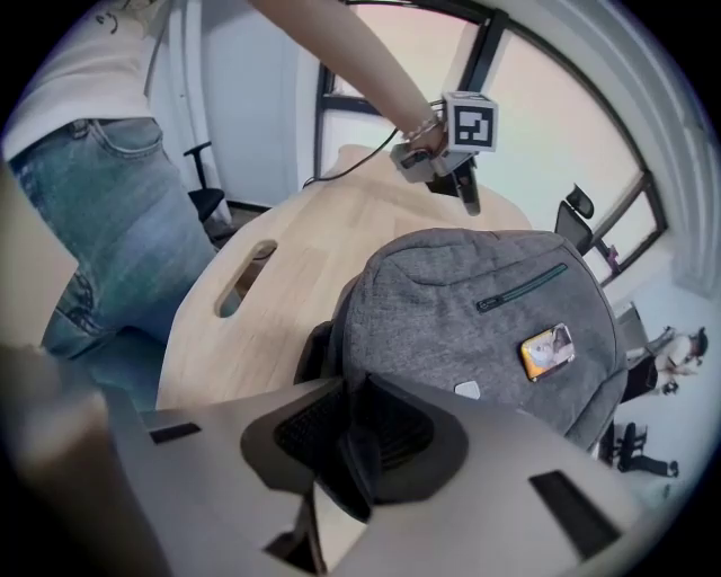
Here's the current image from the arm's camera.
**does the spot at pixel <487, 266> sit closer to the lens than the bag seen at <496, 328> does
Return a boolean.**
False

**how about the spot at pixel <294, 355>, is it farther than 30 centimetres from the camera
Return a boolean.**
False

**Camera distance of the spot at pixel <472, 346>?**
14.9 centimetres.

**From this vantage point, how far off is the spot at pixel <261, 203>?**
136.4 centimetres.

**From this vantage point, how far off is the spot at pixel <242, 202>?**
138.8 centimetres.

